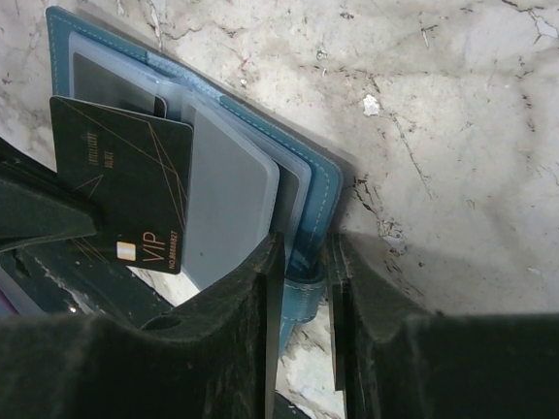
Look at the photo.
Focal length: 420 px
To line the gripper up with the dark credit card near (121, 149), it needs to move 3.0in to the left.
To be level with the dark credit card, the gripper must still advance 1.6in.
